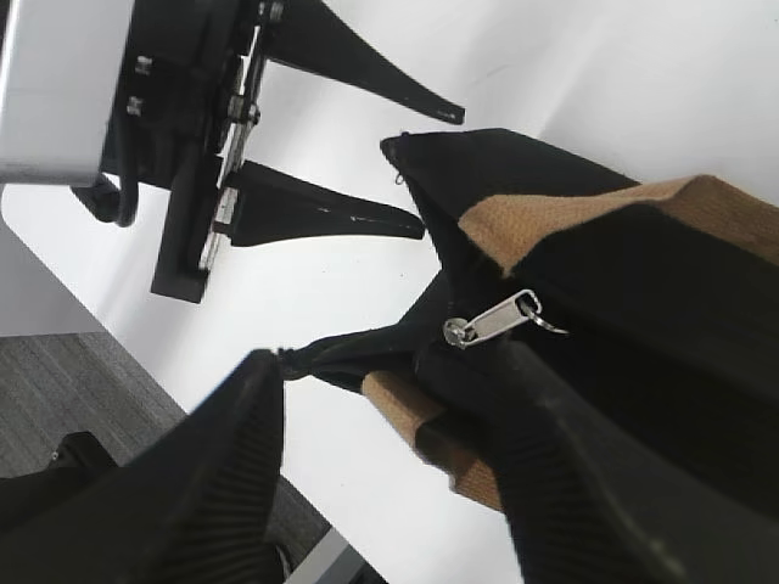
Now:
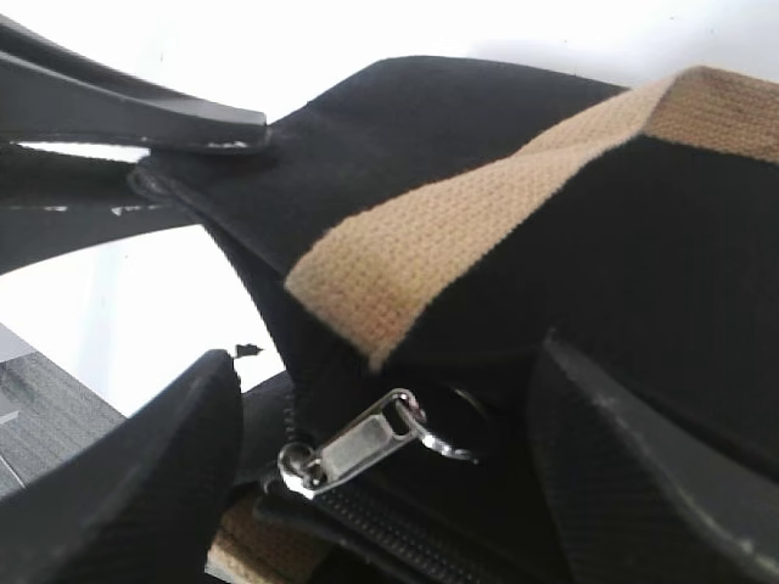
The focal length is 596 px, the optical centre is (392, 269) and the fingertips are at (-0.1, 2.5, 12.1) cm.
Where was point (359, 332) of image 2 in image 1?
[499, 252]
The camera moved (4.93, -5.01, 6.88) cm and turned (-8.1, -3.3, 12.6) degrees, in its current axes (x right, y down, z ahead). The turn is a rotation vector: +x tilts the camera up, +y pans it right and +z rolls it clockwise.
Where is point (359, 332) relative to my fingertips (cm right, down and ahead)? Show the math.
Same point in image 1: (499, 252)
Lens distortion: small
With the camera's turn undone = (499, 252) rotated by (8.1, 3.3, -12.6) degrees = (521, 139)
Shift in y = 139 - 332 = -193 px
Pixels from centre = 139 - 269 = -130 px
Depth = (focal length * move down - pixels from centre * move ahead) / shift = (596 * (-5.01) - (-130) * 6.88) / (-193) = (-2985.96 - (-894.4)) / (-193) = -2091.56 / (-193) = 10.8 cm
Right of the camera = (x - centre x) * depth / focal length = (359 - 392) * 10.8 / 596 = -0.6 cm
Down from the camera = (y - centre y) * depth / focal length = (332 - 269) * 10.8 / 596 = 1.1 cm
From the fingertips = (right, down, depth) - fingertips = (-0.6, 1.1, 10.8) - (-0.1, 2.5, 12.1) = (-0.5, -1.4, -1.3) cm
Between the fingers? maybe
